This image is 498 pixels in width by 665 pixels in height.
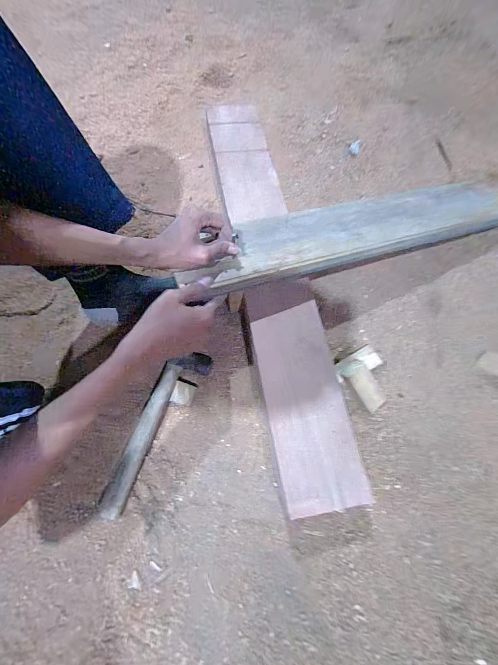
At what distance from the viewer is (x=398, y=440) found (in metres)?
0.46

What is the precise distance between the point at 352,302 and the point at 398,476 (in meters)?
0.30

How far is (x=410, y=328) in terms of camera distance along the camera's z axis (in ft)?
1.78

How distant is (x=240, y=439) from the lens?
46.9 centimetres

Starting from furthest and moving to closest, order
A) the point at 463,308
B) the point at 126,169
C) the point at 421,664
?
the point at 126,169 → the point at 463,308 → the point at 421,664

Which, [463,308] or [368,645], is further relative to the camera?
[463,308]

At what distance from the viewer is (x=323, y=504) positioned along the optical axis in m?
0.38

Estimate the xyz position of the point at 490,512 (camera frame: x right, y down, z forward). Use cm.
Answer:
(35.0, 26.1, 42.8)

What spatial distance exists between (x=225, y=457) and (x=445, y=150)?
860 millimetres

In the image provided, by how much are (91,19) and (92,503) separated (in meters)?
1.33

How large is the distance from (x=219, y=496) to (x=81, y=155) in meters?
0.49

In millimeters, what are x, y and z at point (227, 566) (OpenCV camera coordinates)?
(-30, 325, 409)

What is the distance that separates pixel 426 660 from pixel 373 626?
66mm

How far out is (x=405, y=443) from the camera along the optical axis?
1.510ft

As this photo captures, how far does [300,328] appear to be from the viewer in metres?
0.48

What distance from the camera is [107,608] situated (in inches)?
15.24

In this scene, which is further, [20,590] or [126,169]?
[126,169]

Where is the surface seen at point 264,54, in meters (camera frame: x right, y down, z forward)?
(0.049, -0.852, 0.902)

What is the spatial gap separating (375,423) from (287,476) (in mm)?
178

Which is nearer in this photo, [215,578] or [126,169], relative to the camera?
[215,578]

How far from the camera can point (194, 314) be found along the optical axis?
14.92 inches

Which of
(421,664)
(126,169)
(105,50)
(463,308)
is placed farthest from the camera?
(105,50)

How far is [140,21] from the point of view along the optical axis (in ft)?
3.03
